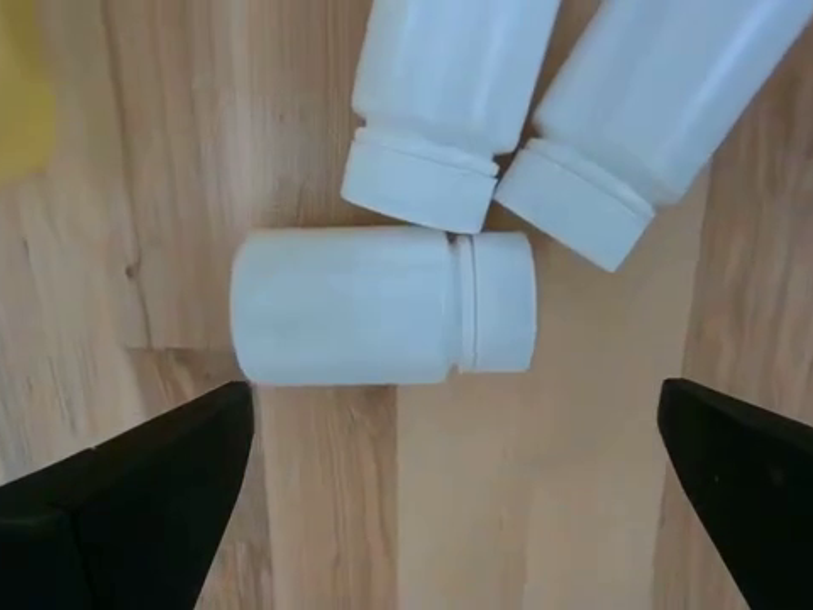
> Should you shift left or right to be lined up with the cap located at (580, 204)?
right
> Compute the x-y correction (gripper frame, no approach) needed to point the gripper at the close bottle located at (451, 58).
left by 0.2 centimetres, then up by 6.6 centimetres
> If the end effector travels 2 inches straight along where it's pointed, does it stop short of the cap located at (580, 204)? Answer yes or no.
no
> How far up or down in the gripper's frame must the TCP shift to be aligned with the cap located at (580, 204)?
up by 3.6 centimetres
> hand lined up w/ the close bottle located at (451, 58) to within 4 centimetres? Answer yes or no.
no
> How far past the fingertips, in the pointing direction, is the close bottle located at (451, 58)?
2.5 centimetres
